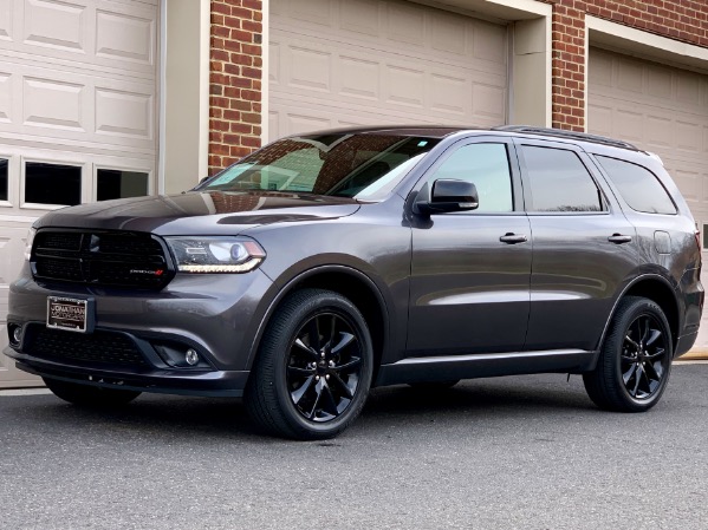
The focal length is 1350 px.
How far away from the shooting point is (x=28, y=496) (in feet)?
16.8

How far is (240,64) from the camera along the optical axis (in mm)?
10601

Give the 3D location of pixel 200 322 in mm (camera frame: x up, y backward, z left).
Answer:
(-271, -6308, 720)

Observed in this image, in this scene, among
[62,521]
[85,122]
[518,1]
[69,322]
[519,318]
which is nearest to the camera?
[62,521]

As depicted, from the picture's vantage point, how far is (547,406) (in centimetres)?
900

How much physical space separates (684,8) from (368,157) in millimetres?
9069

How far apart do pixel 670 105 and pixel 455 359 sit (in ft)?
30.3

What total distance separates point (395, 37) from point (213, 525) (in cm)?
844

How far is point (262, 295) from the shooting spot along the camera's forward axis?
6410 millimetres

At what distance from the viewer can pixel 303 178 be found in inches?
299

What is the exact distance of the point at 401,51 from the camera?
12.6 m

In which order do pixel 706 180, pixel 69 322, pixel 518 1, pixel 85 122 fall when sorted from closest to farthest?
pixel 69 322 → pixel 85 122 → pixel 518 1 → pixel 706 180

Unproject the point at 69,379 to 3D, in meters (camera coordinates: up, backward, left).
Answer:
(-0.57, -6.69, 1.42)

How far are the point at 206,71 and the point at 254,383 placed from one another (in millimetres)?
4396

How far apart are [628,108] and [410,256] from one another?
343 inches

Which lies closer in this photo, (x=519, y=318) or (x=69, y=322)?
(x=69, y=322)

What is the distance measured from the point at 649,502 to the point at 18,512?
252 cm

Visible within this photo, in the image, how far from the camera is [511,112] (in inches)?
547

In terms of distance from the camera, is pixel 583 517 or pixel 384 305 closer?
pixel 583 517

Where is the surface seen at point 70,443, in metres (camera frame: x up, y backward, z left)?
(-0.84, -6.35, 1.34)

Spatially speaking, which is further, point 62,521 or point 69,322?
point 69,322

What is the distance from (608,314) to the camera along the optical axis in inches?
333

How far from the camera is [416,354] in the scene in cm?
731
